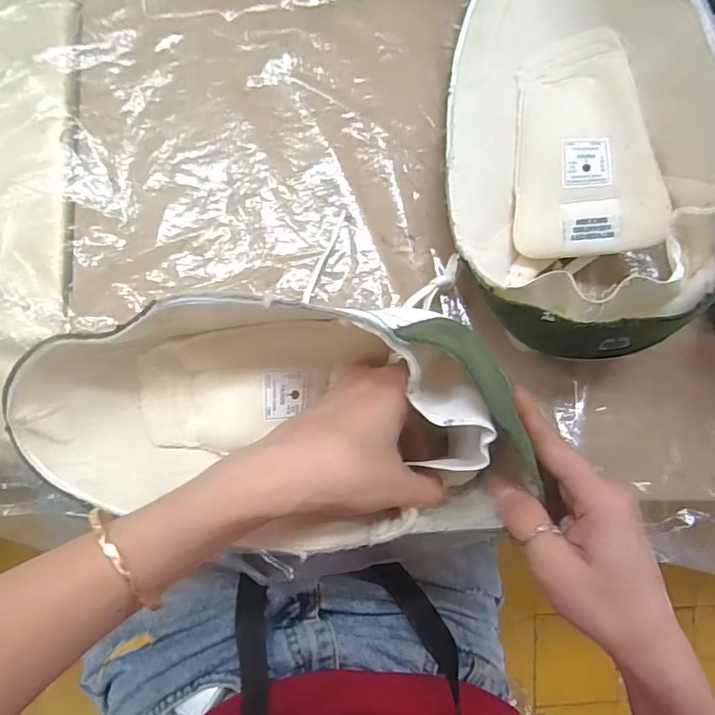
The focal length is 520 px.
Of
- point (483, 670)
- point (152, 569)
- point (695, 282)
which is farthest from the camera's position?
point (483, 670)

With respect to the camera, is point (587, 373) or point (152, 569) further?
point (587, 373)

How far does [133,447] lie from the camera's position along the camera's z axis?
288 mm

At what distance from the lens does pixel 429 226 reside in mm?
351

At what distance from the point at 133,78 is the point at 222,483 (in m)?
0.26

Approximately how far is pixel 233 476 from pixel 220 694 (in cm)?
24.7

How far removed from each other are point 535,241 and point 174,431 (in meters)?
0.25

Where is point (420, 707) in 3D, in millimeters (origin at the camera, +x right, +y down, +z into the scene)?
(46, 256, 352)

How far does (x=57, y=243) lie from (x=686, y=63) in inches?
14.34

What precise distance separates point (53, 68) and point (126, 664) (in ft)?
1.35

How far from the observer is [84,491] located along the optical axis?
0.27 m

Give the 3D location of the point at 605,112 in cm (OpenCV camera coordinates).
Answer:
(15.3, -14.7, 34.5)

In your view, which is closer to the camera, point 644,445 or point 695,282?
point 695,282

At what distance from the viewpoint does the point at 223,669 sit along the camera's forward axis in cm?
36.5

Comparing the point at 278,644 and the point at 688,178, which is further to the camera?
the point at 278,644

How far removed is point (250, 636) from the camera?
1.199 feet

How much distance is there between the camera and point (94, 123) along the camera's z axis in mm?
324

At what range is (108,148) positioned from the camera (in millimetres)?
325

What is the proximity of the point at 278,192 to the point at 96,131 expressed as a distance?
10.9cm

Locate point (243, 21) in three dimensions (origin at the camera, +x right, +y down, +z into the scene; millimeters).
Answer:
(-71, -203, 351)

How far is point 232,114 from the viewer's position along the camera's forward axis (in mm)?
342

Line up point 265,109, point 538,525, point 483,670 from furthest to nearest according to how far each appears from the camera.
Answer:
point 483,670, point 265,109, point 538,525

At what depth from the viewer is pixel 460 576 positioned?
447 mm
